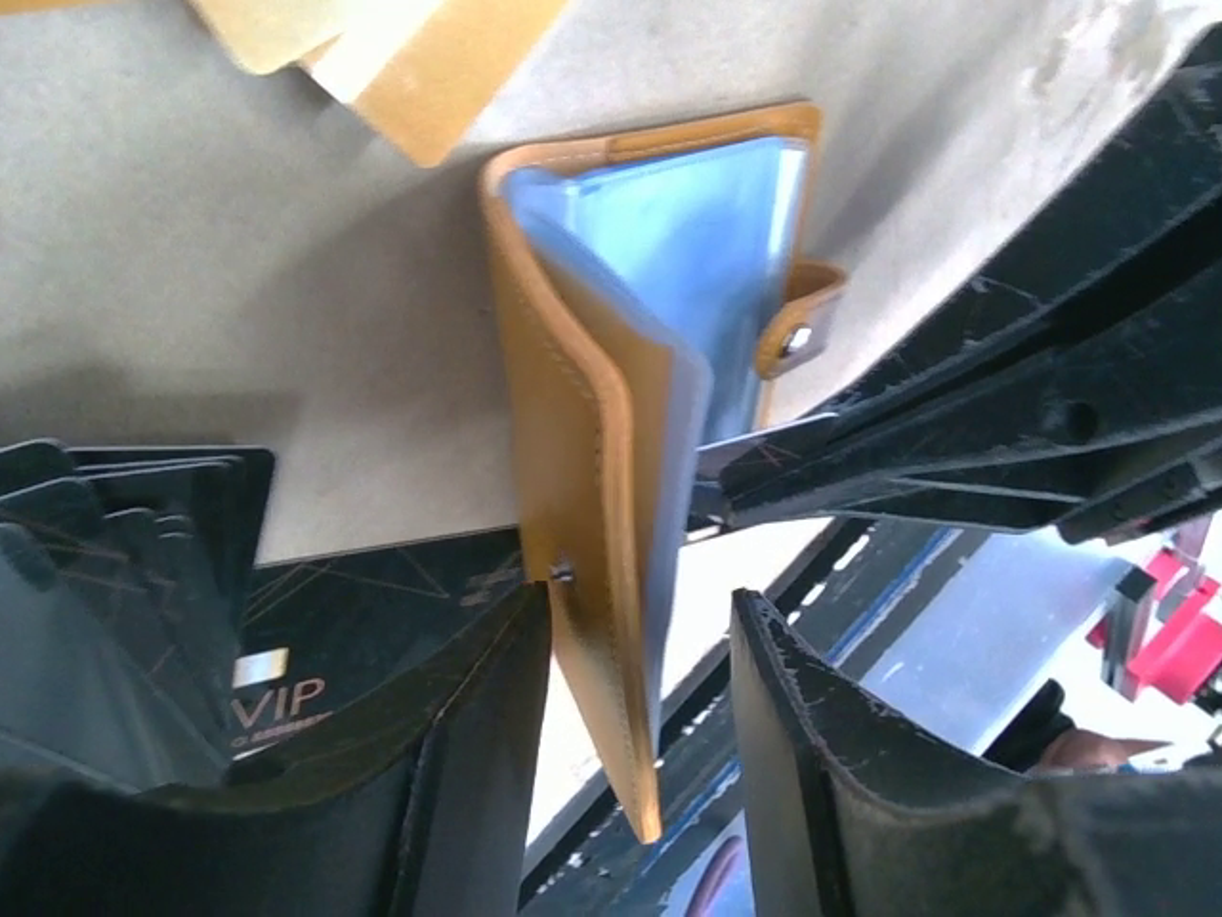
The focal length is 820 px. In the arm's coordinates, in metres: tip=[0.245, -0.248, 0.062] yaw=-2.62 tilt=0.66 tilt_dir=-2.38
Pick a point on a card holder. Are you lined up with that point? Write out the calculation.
Card holder: at (610, 386)
Where the gripper would land if lowered straight down: (491, 444)
Error right in the picture ≈ -0.009 m (as if seen from straight overhead; perspective puts the point's pixel right of the landing spot)
Error up in the picture ≈ 0.053 m
Picture right, in the arm's axes = (cos(yaw), sin(yaw)) = (cos(-2.62), sin(-2.62)) = (-0.867, -0.498)
Picture up, in the arm's axes = (-sin(yaw), cos(yaw)) = (0.498, -0.867)
Move = error right × picture right + error up × picture up = -0.009 × (-0.867, -0.498) + 0.053 × (0.498, -0.867) = (0.034, -0.041) m
Target = tip + move = (0.245, -0.248) + (0.034, -0.041) = (0.279, -0.289) m
Distance to move = √(0.034² + (-0.041)²) = 0.053 m
Lined up (within 0.02 m)? 0.053 ≥ 0.02, so no
